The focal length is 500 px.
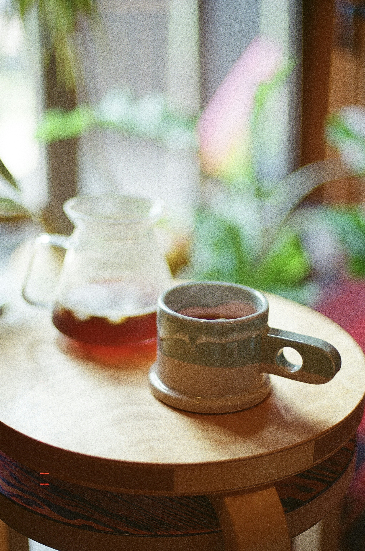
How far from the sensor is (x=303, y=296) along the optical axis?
1.52 meters

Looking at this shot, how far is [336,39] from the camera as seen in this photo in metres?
2.45

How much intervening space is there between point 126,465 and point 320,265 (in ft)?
8.01

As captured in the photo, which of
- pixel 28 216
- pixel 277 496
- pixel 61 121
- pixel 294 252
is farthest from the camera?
pixel 294 252

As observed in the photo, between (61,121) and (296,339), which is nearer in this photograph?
(296,339)

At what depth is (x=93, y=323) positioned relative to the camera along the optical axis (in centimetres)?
59

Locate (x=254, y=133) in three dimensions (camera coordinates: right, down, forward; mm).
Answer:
(248, -485, 1716)

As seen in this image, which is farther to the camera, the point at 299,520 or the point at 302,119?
the point at 302,119

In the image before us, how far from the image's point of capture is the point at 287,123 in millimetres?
2680

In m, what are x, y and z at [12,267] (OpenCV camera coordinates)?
(-0.44, -0.02, 1.30)

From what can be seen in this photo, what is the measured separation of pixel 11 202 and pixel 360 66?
2.32m

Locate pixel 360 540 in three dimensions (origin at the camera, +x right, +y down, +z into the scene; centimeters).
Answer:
(35, 53, 99)

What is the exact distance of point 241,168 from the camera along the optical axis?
1.91m

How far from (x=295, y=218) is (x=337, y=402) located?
210 centimetres

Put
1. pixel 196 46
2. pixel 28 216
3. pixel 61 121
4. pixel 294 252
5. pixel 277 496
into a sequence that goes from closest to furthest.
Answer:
pixel 277 496, pixel 28 216, pixel 61 121, pixel 294 252, pixel 196 46

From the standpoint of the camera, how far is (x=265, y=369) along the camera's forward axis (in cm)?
49

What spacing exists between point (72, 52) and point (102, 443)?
52.6 inches

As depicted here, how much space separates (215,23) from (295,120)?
2.22 ft

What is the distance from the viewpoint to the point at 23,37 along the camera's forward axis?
1.25 metres

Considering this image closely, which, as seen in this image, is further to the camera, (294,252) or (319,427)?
(294,252)

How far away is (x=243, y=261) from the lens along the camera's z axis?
1587mm

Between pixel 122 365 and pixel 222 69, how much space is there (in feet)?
6.81

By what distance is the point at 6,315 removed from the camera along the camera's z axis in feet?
2.33
